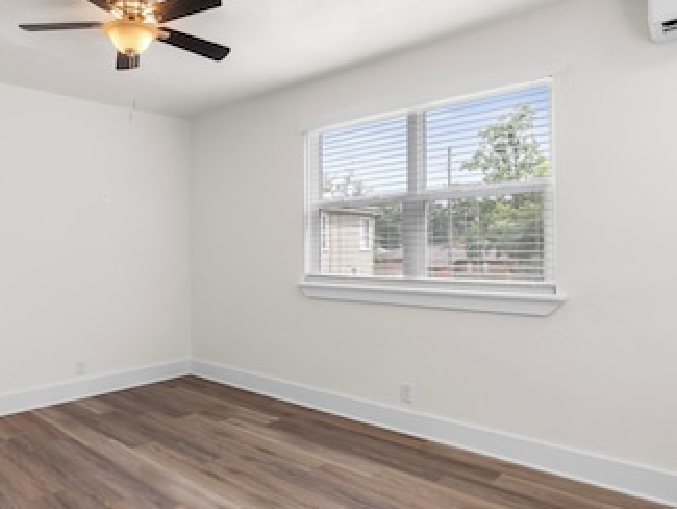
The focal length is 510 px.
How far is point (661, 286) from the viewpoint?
2843 millimetres

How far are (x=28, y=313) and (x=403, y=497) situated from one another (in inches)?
119

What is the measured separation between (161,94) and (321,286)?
6.77ft

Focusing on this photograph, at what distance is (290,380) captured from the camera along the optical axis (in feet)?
13.7

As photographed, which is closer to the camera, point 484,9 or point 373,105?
point 484,9

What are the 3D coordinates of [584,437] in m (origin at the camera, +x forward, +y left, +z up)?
(3.02, -1.23, -0.96)

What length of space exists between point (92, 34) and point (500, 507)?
3.36 metres

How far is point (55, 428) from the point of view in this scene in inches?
127

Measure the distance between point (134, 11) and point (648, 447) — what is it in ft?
10.8

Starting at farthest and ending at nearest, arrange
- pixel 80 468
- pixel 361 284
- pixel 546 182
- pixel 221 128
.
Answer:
pixel 221 128 > pixel 361 284 > pixel 546 182 > pixel 80 468

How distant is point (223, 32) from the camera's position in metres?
2.94

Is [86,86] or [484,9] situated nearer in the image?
[484,9]

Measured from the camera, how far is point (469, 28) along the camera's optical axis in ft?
10.7

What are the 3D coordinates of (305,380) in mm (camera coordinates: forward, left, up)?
(4105, 322, -1013)

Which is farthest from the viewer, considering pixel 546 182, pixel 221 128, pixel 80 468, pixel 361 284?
pixel 221 128

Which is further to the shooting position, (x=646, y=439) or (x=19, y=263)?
(x=19, y=263)

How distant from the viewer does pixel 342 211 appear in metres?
4.00

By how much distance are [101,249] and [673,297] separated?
3905 millimetres

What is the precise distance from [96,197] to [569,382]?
12.1 feet

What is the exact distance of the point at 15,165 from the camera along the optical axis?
3559 millimetres

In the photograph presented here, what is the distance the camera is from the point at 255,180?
14.5ft

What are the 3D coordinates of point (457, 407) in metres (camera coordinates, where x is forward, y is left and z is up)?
(3.39, -0.68, -0.96)

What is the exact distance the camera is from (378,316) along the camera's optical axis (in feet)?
12.2
